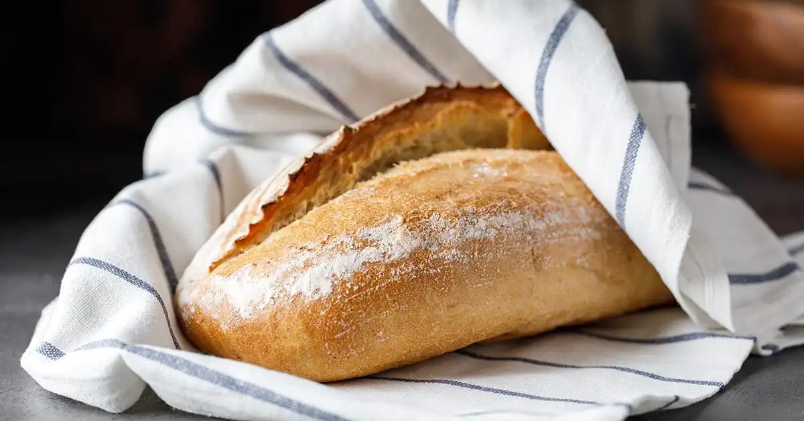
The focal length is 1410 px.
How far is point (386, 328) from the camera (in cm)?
60.4
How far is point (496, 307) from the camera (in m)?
0.626
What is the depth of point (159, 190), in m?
0.707
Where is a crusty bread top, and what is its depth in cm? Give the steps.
Pixel: (410, 229)
Edges: (181, 307), (580, 184)
Size in pixels = sqrt((580 - 181)^2 + (307 - 184)^2) = 418 px
Real size ≈ 18.5 cm
Distance from the camera = focal length * real size / size in pixels = 1410 * 18.5 / 418 = 62.4 cm
